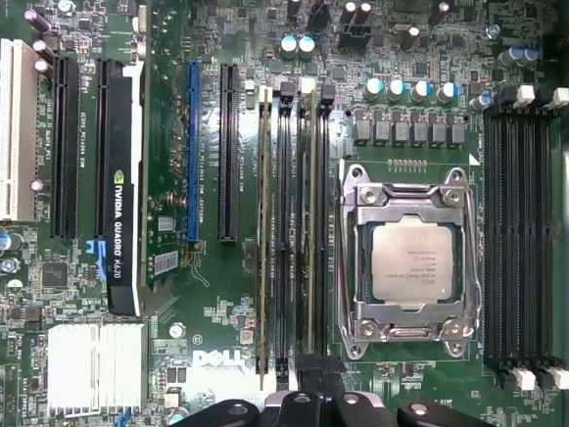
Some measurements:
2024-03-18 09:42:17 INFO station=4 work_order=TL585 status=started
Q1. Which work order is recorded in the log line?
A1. The work order recorded in the log line is TL585.

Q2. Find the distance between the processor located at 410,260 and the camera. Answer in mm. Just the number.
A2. 200

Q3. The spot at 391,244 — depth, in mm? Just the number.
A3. 200

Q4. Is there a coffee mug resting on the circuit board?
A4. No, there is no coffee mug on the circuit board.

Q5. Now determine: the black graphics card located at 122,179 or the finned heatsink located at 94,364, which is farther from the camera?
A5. finned heatsink

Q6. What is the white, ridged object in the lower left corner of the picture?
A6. A finned heatsink

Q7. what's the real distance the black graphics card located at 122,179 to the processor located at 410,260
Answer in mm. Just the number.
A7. 143

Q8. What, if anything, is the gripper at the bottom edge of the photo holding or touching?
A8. The gripper's fingertips are near the lower ends of the upright memory modules, but it is not clear whether they are touching anything.

